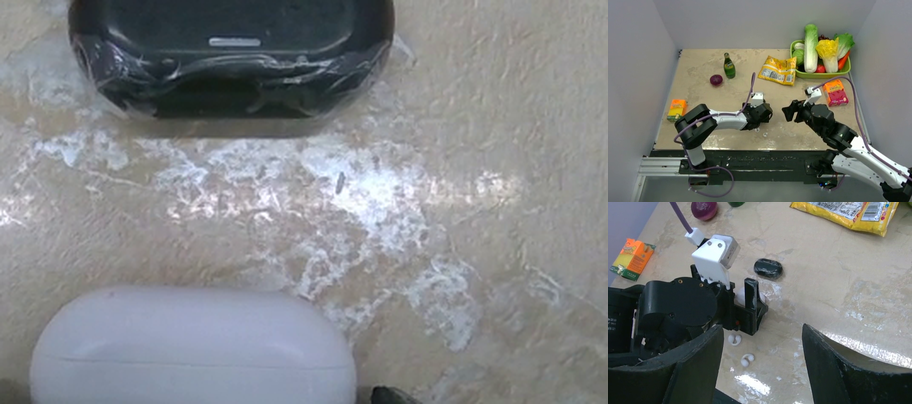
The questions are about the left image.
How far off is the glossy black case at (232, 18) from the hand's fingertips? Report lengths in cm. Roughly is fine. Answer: 8 cm
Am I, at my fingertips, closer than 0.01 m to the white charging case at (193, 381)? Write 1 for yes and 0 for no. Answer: 0
